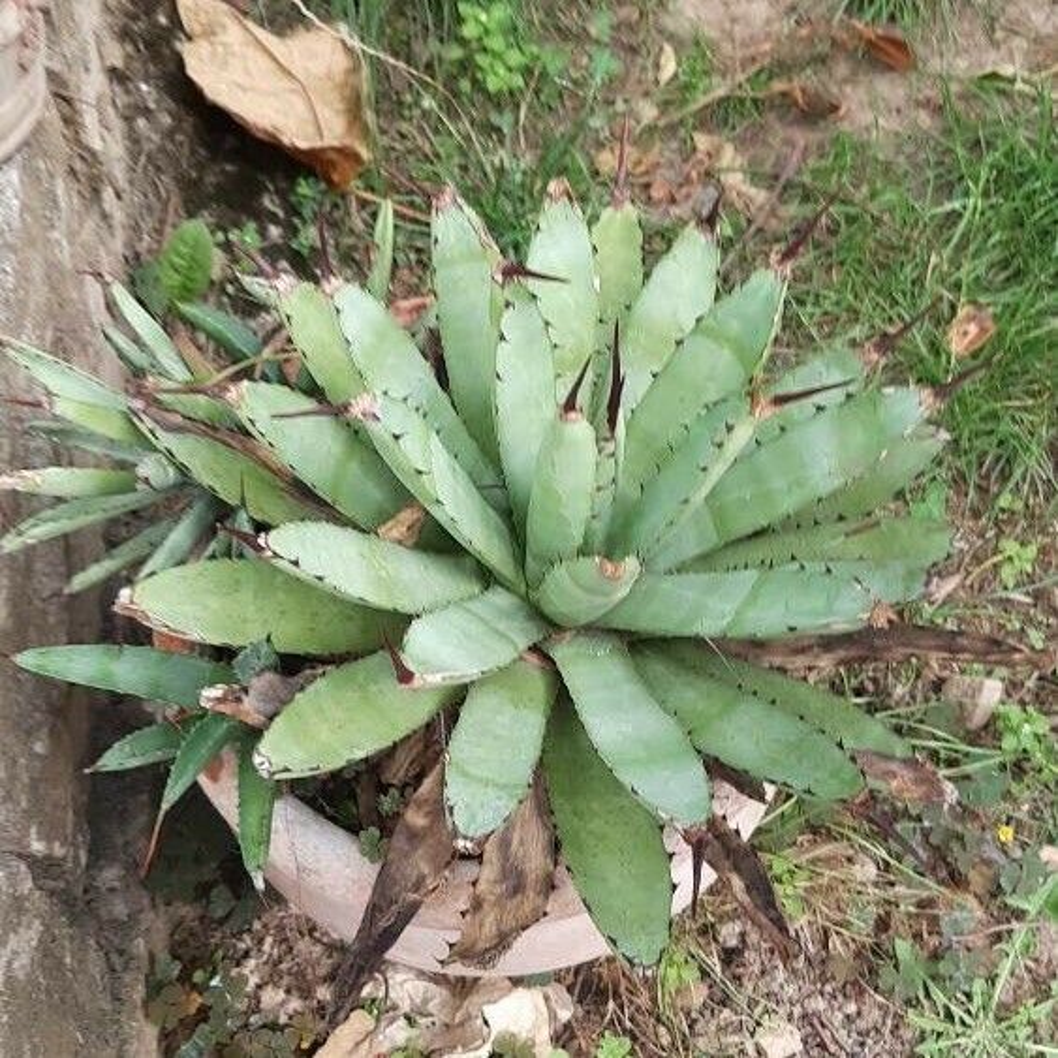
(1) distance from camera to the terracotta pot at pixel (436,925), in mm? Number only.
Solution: 1273
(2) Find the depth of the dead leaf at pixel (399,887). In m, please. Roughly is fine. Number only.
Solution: 1.15
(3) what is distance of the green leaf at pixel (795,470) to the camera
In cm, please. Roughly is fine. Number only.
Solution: 119
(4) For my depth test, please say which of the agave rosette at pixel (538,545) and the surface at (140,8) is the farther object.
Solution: surface at (140,8)
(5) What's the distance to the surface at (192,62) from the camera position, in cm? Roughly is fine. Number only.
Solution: 169
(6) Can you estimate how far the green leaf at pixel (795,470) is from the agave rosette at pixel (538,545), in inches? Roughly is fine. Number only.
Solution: 7
